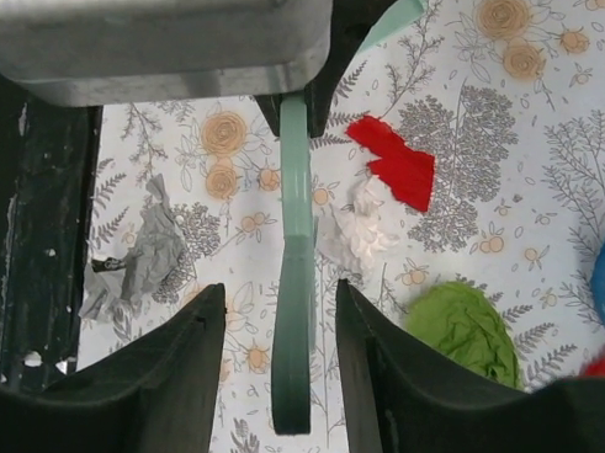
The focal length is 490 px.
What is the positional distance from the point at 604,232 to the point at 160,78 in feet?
1.190

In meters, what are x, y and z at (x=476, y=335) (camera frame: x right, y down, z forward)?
(0.116, 0.073, 0.325)

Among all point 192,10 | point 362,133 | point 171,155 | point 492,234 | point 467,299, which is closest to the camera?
point 192,10

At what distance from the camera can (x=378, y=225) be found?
1.200 ft

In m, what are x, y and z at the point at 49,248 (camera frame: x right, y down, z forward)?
(-0.219, 0.019, 0.410)

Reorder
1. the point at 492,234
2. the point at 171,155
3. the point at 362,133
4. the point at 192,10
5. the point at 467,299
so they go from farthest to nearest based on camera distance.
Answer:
the point at 171,155, the point at 362,133, the point at 492,234, the point at 467,299, the point at 192,10

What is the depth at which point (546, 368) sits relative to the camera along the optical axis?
331 mm

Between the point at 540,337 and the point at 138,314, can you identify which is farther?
the point at 138,314

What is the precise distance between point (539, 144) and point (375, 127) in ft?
0.392

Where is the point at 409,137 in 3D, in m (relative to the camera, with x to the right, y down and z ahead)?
(0.082, -0.068, 0.375)

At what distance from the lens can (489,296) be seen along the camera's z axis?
34.5 cm

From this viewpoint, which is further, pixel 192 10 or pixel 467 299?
pixel 467 299

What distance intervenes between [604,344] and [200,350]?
1.063 ft

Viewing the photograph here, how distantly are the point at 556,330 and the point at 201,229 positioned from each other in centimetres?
27.0

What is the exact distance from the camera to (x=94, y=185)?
0.417 meters

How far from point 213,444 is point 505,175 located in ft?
0.966

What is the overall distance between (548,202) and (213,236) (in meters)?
0.251

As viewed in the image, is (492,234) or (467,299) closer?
(467,299)

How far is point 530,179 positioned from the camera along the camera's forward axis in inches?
13.98

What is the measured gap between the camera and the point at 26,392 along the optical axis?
389mm

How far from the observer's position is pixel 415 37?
389 millimetres

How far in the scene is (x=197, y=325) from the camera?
0.107 metres

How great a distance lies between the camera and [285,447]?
348 millimetres
